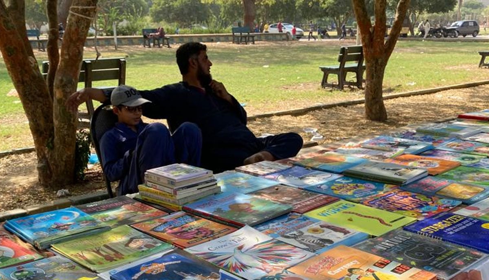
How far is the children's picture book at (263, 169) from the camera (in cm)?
375.8
